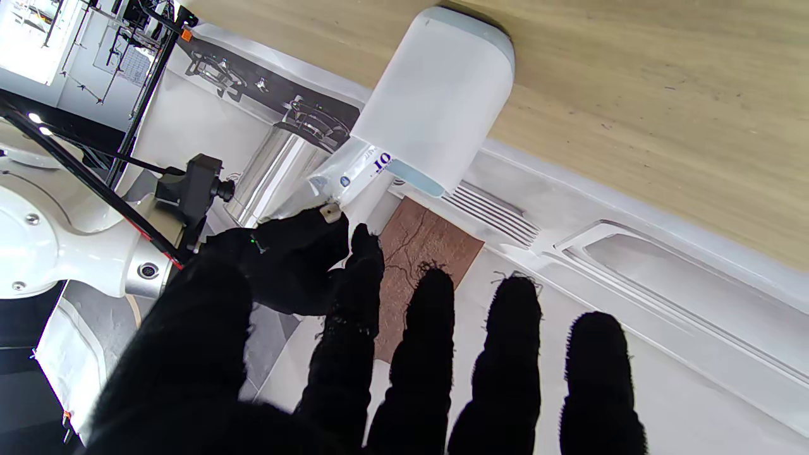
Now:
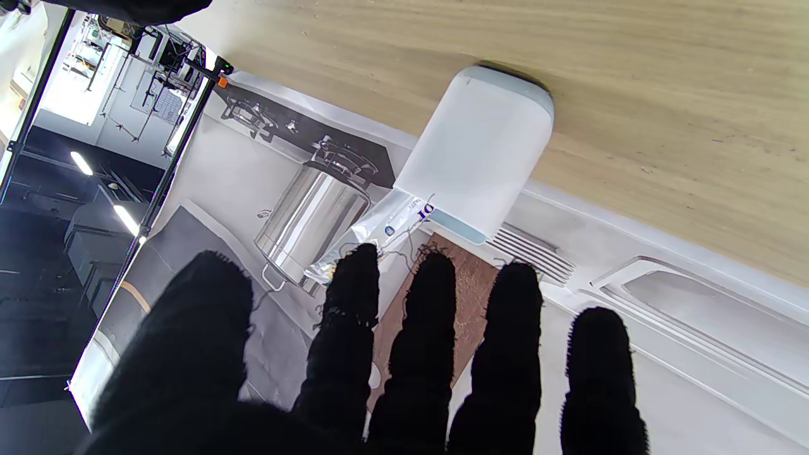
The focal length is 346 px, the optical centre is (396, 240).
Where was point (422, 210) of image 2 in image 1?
[378, 159]
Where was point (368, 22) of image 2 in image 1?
out of view
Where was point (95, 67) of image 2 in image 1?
[51, 20]
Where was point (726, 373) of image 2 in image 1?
[675, 330]
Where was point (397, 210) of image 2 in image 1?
[353, 159]
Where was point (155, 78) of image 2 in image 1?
[120, 35]
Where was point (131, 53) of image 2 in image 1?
[92, 5]
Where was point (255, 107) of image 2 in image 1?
[222, 63]
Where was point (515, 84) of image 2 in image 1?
[475, 26]
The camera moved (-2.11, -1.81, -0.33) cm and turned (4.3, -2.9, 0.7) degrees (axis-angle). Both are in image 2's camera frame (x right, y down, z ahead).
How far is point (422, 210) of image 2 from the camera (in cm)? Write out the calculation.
Same point in image 1: (378, 159)
Lens distortion: small
With the camera's turn undone = (378, 159) rotated by (-4.3, 2.9, -0.7) degrees = (395, 186)
Parallax in x = 395 − 422 = -27 px
Pixels from centre = 395 − 396 = -1 px
Depth = (focal length × move right − pixels from centre × move ahead) ÷ parallax = (346 × (-2.11) − (-1) × (-0.33)) ÷ (-27) = (-730.06 − 0.33) ÷ (-27) = -730.39 ÷ (-27) = 27.1 cm
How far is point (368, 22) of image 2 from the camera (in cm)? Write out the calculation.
Same point in image 1: out of view, so can't triangulate
Estimated depth ≈ 29.7 cm
